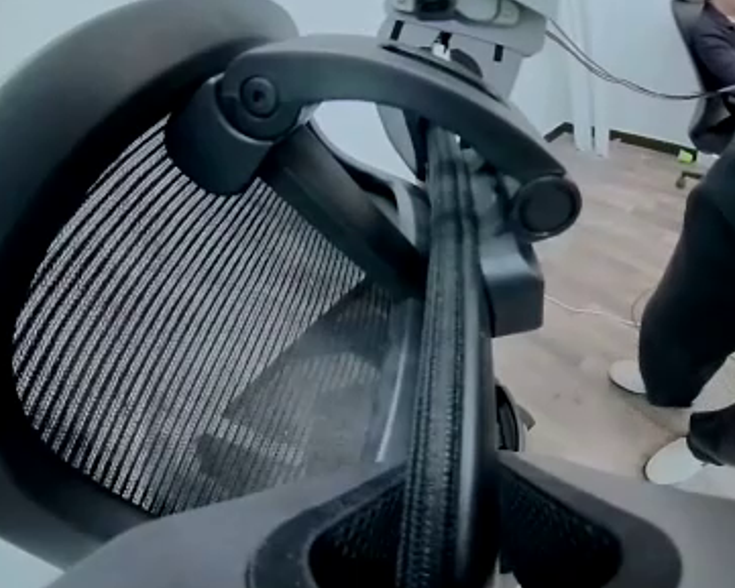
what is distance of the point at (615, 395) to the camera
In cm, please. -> It's 78.8cm away.
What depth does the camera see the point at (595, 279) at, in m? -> The depth is 1.106m.
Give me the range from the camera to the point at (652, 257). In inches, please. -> The camera is 39.1in from the point at (652, 257).
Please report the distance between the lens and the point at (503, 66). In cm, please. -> Around 17.6cm.
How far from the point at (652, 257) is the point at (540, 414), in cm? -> ~91.7cm
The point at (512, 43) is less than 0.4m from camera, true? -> yep
